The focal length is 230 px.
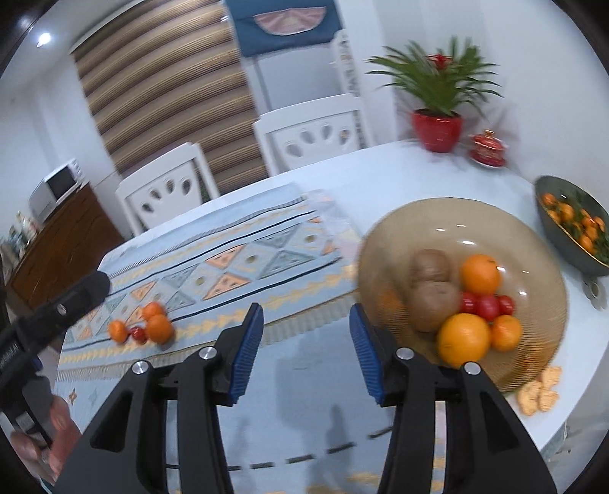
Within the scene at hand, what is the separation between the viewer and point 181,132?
1445 mm

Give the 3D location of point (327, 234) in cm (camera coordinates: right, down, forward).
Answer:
(3.6, -2.7, 37.5)

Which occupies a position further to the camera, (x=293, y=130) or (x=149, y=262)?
(x=293, y=130)

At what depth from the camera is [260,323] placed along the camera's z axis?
0.362 feet

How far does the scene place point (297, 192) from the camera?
1.684ft

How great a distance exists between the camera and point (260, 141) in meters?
0.65

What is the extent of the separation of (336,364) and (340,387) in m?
0.03

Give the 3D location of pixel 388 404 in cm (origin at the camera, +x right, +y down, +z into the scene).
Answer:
(2.8, 5.2, 6.4)

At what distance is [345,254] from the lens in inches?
13.29

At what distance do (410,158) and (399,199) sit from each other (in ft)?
0.70

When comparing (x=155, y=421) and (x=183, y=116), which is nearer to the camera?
(x=155, y=421)

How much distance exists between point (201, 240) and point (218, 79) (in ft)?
5.03

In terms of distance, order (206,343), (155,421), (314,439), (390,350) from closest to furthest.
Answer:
(155,421) < (390,350) < (314,439) < (206,343)

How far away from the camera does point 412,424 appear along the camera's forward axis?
0.04 metres

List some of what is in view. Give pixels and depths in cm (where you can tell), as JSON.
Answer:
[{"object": "red cherry tomato", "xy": [137, 333], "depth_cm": 29.3}, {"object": "pale-blue patterned cloth", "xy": [243, 266], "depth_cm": 36.9}, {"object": "ribbed amber glass bowl", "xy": [449, 212]}]

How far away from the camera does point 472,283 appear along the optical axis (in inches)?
8.72

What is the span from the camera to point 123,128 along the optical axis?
1.23 meters

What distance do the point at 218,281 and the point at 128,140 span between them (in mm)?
1823
